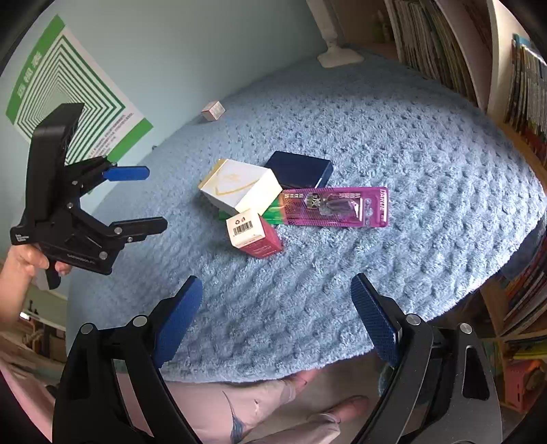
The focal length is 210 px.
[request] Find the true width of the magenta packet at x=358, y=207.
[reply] Roughly 45 mm.
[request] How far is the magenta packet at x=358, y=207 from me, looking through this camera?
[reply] Roughly 222 mm.
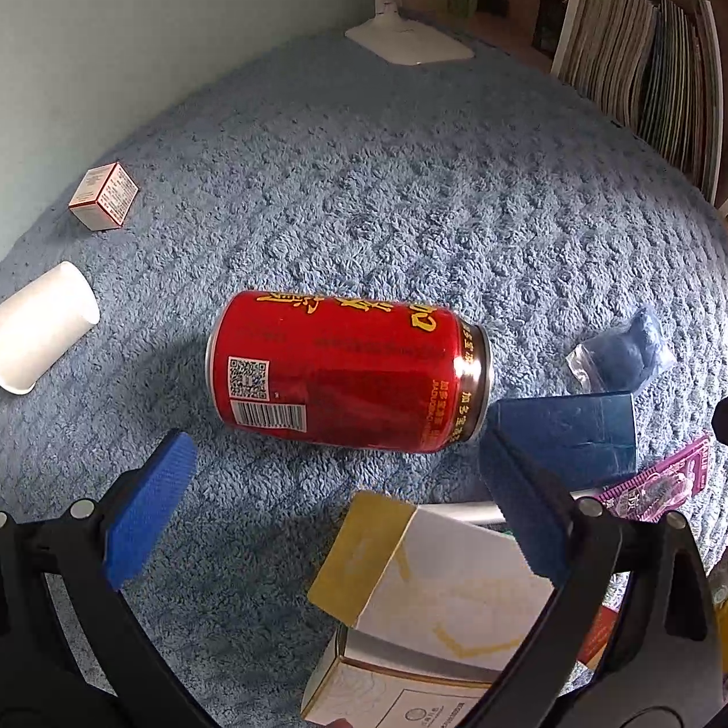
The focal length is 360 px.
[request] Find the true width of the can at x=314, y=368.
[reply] Roughly 63 mm.
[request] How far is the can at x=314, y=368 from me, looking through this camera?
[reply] Roughly 134 mm.
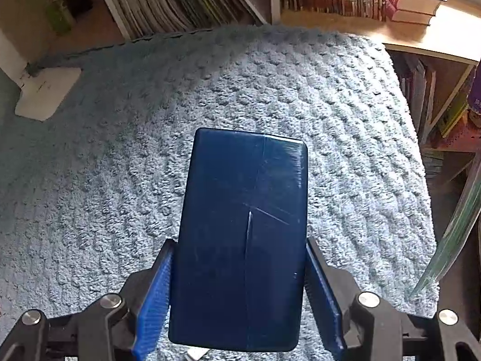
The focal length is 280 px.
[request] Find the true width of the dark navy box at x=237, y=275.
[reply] Roughly 50 mm.
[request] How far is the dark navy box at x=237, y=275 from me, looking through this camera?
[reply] Roughly 102 mm.
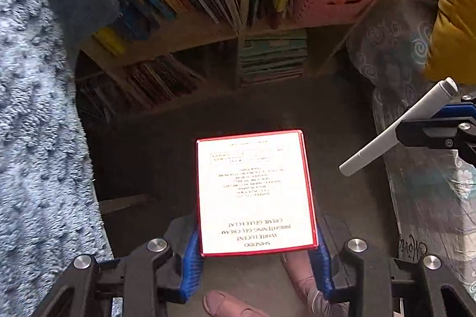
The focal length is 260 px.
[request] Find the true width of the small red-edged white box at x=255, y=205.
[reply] Roughly 39 mm.
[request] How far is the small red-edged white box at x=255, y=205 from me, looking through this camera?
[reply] Roughly 84 mm.
